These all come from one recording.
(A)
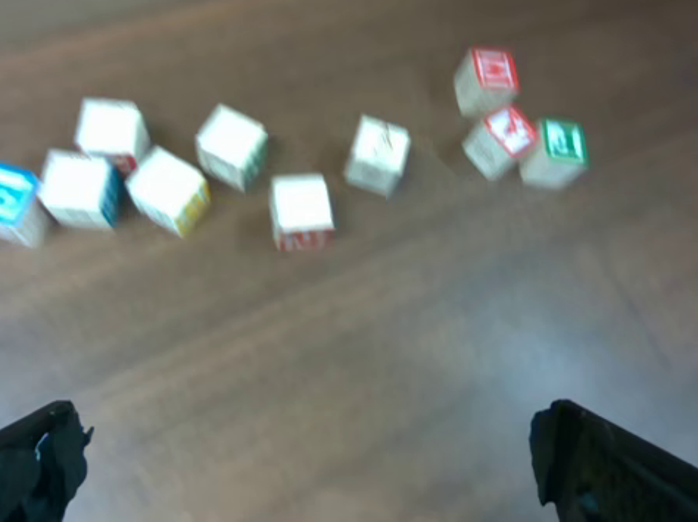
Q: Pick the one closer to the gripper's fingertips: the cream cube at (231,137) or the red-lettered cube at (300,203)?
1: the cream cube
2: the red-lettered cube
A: 2: the red-lettered cube
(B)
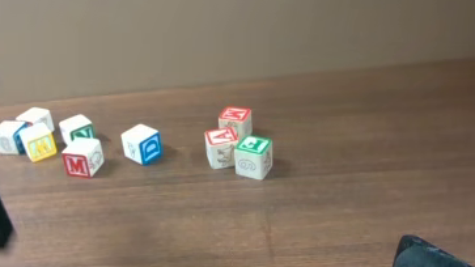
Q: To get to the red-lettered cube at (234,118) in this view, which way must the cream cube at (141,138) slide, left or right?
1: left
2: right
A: 2: right
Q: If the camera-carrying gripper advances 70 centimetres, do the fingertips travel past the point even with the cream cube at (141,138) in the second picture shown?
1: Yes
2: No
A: 1: Yes
